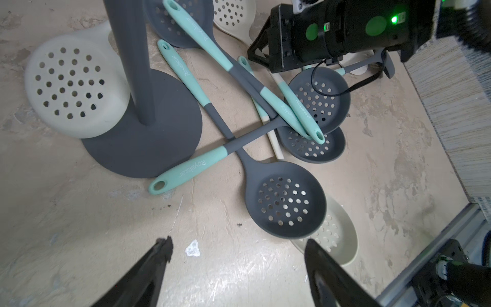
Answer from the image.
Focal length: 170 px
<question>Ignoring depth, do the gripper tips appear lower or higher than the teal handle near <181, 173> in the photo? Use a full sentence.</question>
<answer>In the photo, the gripper tips appear lower than the teal handle near <181, 173>.</answer>
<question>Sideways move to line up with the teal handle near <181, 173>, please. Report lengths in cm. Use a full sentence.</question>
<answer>Taken left-right from the claw, the teal handle near <181, 173> is located 6.6 centimeters left.</answer>
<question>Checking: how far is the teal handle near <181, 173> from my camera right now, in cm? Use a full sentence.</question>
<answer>The teal handle near <181, 173> lies at roughly 20.5 centimeters from the camera.</answer>
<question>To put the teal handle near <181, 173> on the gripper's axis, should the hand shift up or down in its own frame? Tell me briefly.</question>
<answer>Shift down.</answer>
